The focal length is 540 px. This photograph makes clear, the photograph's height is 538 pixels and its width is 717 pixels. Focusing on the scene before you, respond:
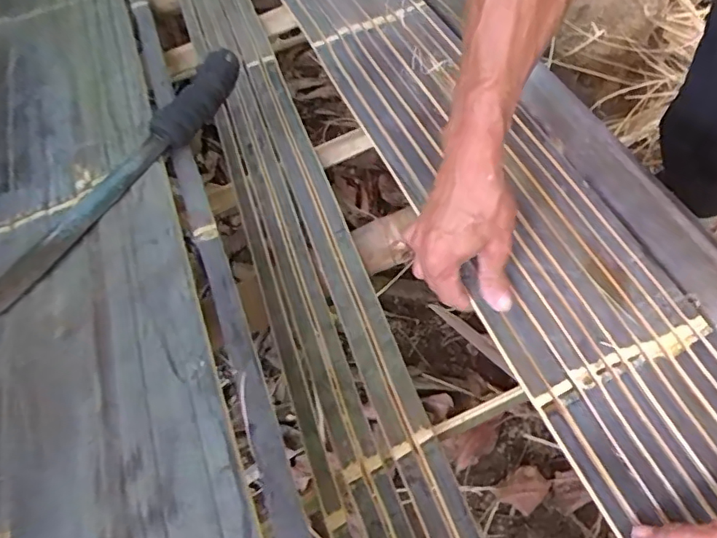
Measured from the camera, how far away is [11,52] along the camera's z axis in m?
0.757

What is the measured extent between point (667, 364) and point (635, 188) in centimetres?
17.0

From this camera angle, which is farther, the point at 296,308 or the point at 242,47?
the point at 242,47

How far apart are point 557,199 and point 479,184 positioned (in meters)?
0.144

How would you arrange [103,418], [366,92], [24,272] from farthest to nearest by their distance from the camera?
1. [366,92]
2. [24,272]
3. [103,418]

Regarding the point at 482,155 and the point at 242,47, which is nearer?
the point at 482,155

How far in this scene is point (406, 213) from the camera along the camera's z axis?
1.763ft

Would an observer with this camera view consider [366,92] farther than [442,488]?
Yes

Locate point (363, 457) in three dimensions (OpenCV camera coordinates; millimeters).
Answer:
(5, 142, 411)

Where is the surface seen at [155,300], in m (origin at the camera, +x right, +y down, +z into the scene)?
(-0.152, 0.024, 0.429)

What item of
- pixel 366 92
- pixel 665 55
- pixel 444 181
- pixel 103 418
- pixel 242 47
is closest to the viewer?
pixel 103 418

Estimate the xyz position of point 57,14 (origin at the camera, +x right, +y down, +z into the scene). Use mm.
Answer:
(-424, -363, 817)

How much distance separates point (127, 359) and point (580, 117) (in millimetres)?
468

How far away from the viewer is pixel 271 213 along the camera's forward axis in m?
0.565

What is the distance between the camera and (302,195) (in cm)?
56.8

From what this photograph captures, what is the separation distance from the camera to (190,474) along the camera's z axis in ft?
1.106

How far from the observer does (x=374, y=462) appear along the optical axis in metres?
0.407

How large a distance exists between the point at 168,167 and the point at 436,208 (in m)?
0.269

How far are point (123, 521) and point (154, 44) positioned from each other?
1.981 ft

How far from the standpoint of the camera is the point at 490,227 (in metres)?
0.409

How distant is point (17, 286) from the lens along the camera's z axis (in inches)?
18.67

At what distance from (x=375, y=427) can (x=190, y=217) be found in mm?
241

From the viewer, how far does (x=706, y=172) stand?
67.9 cm
